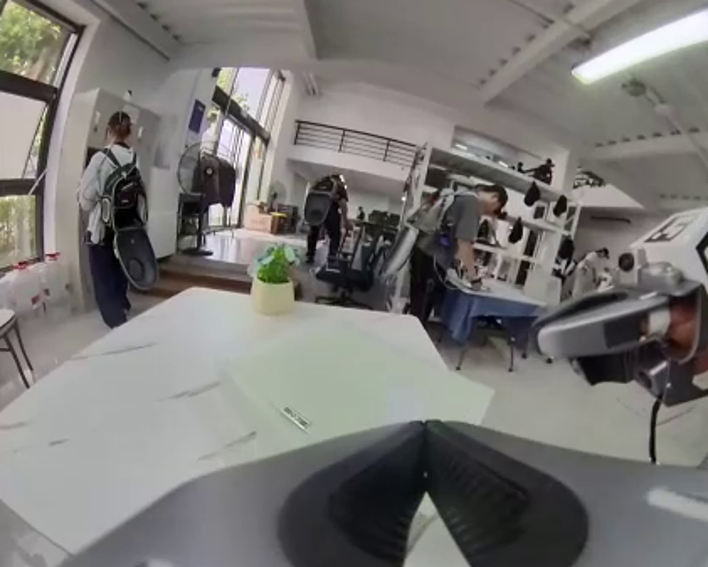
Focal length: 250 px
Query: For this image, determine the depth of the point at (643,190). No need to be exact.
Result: 2.4 m.
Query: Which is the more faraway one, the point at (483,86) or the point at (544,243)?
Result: The point at (544,243).
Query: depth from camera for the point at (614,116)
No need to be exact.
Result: 1.6 m.
